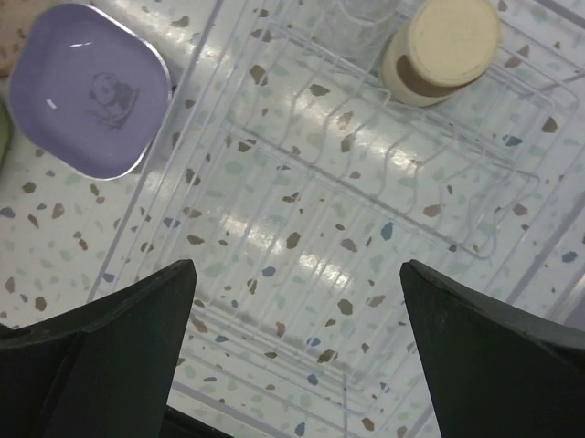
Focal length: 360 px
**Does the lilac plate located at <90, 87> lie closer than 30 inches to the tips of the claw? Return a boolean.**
true

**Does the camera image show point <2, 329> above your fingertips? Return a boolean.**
false

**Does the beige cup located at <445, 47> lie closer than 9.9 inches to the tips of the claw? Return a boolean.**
true

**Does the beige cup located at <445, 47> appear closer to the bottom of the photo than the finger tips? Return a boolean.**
false

